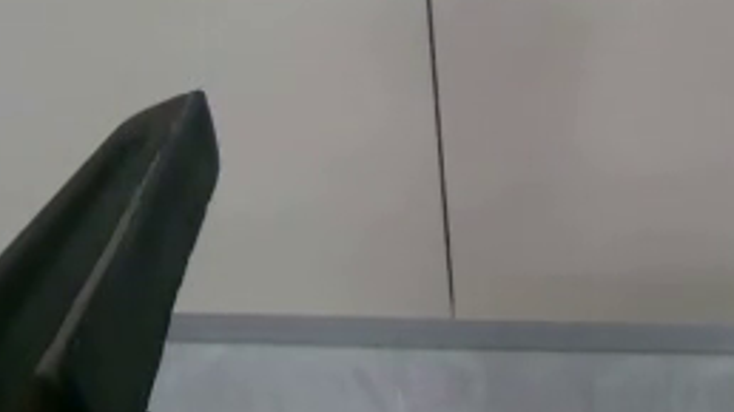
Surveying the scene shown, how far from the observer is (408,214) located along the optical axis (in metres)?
0.66

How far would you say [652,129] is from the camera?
1.906ft

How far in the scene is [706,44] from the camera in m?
0.53

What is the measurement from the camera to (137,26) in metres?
0.59

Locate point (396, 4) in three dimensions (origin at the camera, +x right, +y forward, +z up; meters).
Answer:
(0.019, 0.545, 0.119)

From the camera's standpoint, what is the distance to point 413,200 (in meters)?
0.65

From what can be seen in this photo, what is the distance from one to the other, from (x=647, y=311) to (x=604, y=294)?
4.0 cm

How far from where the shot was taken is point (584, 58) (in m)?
0.55

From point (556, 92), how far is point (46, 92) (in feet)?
1.09

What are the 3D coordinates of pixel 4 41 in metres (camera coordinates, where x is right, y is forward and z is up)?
(-0.225, 0.618, 0.105)

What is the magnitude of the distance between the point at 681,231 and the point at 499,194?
13.3 centimetres

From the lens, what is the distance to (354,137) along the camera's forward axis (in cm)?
62.4

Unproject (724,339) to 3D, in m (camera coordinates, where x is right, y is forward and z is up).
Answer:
(0.307, 0.767, -0.115)

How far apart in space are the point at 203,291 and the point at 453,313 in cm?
19.9

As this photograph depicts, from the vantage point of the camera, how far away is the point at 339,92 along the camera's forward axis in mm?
600

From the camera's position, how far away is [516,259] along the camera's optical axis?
68.3 centimetres
